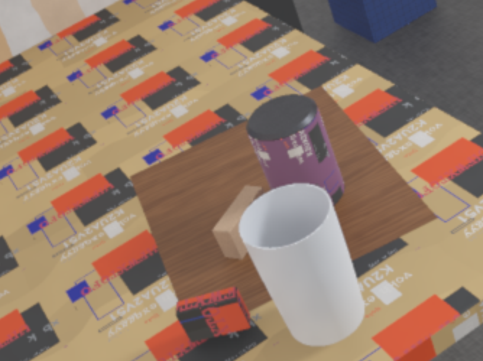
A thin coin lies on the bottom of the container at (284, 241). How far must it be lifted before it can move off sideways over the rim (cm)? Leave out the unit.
12.0
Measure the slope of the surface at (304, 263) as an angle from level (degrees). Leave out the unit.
89
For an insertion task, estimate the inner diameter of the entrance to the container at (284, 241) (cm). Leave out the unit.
7.7
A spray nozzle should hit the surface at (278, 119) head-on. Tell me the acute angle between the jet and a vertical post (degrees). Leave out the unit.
0
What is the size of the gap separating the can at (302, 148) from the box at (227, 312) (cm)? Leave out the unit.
13.0
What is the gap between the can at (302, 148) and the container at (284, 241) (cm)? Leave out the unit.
10.1
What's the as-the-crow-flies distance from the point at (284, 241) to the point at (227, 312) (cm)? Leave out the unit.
8.5
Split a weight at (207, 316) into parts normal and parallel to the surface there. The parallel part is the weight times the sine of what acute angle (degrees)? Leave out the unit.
90
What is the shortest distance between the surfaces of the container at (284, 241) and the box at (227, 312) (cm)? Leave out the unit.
3.6
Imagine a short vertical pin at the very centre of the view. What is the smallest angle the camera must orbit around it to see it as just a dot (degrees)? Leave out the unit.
56
